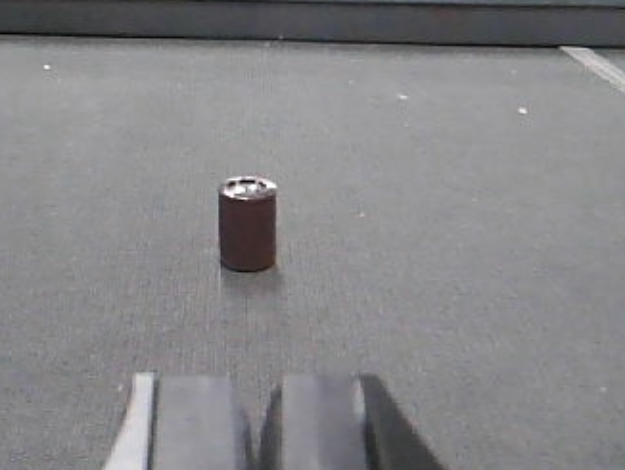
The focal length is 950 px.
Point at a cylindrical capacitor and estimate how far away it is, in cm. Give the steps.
Pixel: (246, 198)
Endpoints: (247, 177), (247, 271)
Span in the image = 271 - 177 = 94 px
Physical span ≈ 5.0 cm
Distance = focal length × physical span / span in the image = 950 × 5.0 / 94 = 50.5 cm
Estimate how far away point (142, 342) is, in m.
0.428
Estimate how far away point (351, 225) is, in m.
0.552
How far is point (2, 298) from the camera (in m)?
0.462
